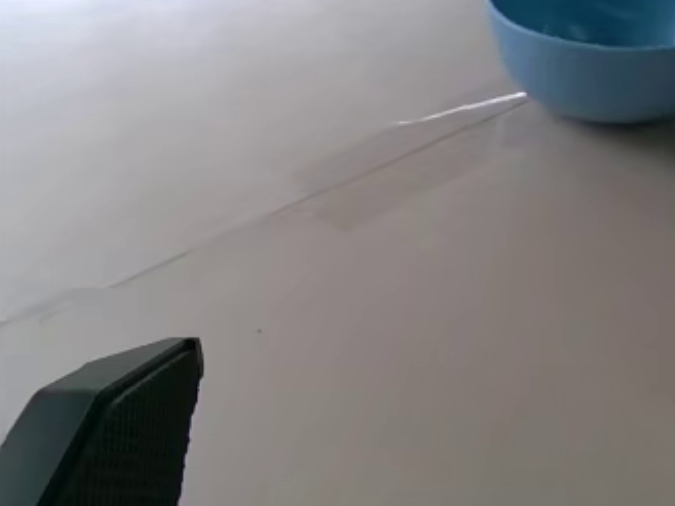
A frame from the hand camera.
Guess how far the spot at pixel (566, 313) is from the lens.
Approximately 28.8 cm
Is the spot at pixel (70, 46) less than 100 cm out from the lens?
Yep
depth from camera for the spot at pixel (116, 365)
Approximately 9.2 cm
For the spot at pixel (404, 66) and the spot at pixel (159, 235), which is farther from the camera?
The spot at pixel (404, 66)
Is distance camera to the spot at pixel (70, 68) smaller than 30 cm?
Nope
